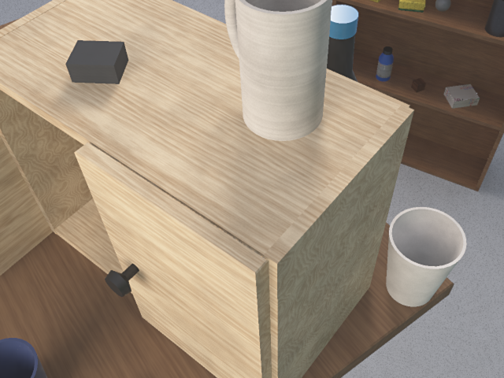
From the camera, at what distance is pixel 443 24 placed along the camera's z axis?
1572mm

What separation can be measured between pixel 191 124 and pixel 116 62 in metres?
0.092

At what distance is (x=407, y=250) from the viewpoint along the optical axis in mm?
653

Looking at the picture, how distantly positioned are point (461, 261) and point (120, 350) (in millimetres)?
1400

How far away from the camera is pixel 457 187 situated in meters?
1.952

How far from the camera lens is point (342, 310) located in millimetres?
598

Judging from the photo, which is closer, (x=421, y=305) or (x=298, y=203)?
(x=298, y=203)

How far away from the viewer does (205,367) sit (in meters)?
0.602

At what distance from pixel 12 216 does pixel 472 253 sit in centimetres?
150.7

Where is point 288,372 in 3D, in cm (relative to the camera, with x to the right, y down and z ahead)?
(3.5, 17.8, 53.4)

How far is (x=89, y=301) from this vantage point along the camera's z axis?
0.665 metres

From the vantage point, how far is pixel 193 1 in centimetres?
278.6

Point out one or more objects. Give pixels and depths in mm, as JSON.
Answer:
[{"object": "block", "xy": [98, 61], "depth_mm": 470}]

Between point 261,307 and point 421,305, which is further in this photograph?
point 421,305

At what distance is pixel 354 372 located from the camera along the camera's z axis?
154.1cm

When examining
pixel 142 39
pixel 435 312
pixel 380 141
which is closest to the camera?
pixel 380 141

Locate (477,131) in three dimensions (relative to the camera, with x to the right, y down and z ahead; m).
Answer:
(0.797, -0.204, 1.944)

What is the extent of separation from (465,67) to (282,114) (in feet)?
5.185
